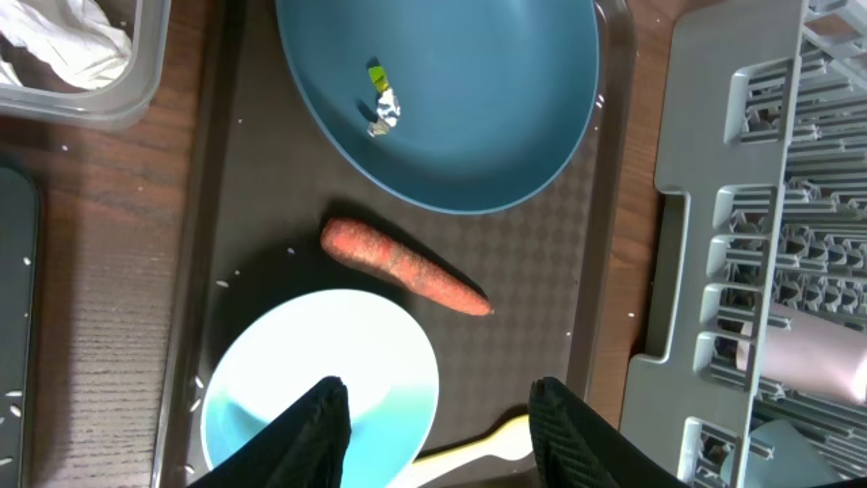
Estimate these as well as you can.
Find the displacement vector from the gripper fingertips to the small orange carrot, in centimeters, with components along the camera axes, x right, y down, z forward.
-4.4, -3.4, 14.9

